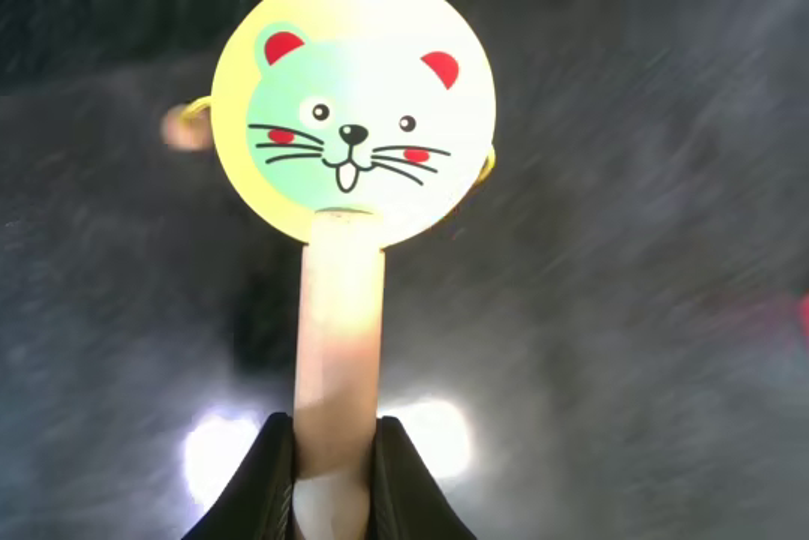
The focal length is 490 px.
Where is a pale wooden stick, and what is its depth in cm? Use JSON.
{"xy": [339, 321], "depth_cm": 8.5}
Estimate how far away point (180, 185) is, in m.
0.192
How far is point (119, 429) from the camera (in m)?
0.183
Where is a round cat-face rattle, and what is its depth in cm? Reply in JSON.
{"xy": [354, 120], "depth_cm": 8.1}
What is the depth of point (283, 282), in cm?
19.3
